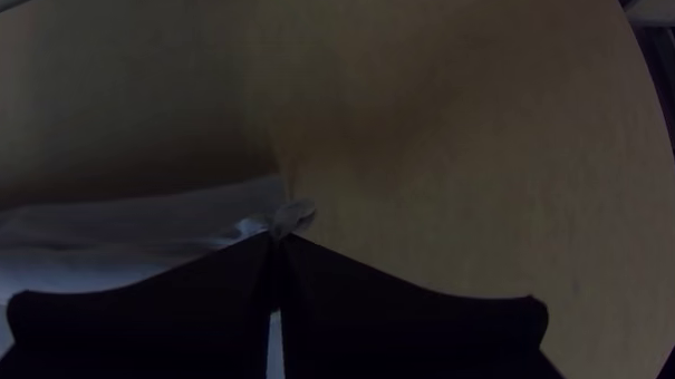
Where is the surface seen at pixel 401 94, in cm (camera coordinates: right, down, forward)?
(3.3, -4.7, 18.9)

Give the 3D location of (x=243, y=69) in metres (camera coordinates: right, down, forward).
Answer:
(-0.046, -0.059, 0.180)

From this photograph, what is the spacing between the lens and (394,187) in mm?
183

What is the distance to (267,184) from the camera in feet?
0.57

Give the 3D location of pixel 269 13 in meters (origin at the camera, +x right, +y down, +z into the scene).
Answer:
(-0.034, -0.093, 0.185)

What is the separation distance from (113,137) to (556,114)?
0.25 metres

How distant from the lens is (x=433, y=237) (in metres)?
0.18

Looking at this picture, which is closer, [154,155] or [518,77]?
[154,155]

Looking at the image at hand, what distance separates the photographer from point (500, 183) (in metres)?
0.19

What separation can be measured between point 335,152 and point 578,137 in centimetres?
15.3

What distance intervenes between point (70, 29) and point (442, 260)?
9.51 inches

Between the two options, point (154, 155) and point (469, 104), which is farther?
point (469, 104)

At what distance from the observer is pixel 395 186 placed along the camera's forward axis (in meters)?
0.18

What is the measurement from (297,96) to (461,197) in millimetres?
96

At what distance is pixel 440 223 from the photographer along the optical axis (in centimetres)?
18.4

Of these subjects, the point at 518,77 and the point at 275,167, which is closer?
the point at 275,167

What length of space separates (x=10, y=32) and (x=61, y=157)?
4.15 inches

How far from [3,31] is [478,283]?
32.2cm

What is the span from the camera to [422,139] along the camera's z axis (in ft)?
0.61

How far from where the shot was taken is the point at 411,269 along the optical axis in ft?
0.59

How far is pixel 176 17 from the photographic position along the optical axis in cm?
17.9
